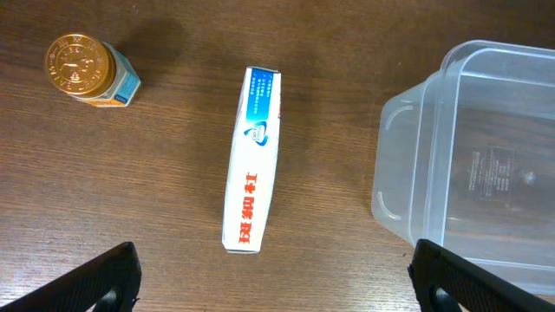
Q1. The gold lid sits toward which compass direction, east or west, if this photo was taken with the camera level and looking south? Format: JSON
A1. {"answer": "east"}

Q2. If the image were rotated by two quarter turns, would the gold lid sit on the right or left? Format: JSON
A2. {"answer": "right"}

